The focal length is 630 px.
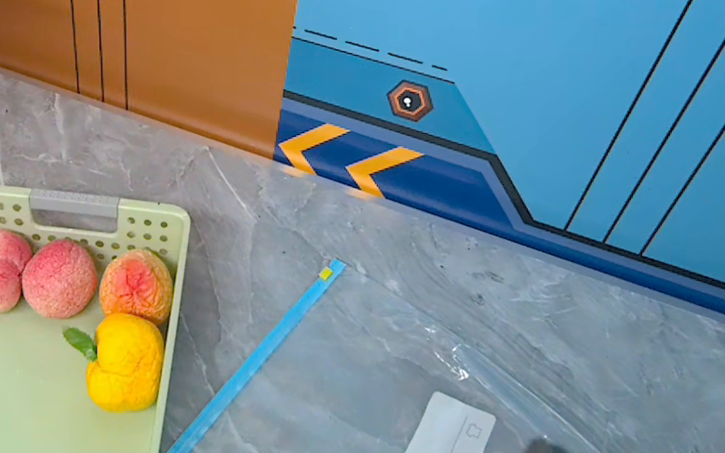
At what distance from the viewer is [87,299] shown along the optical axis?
523 millimetres

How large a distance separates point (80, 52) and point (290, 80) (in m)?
0.278

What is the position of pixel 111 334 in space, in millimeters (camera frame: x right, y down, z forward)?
(-193, 77, 465)

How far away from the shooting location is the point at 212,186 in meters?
0.679

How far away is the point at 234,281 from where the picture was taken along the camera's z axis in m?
0.604

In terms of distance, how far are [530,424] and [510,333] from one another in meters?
0.086

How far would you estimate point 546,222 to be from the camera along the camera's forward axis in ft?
2.426

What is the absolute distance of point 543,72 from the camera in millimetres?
628

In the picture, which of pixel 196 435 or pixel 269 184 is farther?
pixel 269 184

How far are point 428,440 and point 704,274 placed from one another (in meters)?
0.362

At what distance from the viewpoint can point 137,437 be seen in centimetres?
48.4

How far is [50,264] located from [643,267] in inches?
23.43

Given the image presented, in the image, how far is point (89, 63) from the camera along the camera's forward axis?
2.374 ft

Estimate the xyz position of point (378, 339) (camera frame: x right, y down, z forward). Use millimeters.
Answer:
(7, 91, 605)

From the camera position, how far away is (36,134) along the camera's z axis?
0.665 m

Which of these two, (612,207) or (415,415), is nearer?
(415,415)

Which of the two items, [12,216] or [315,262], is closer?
[12,216]

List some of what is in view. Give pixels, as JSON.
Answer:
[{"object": "flat clear bag", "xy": [363, 372]}]
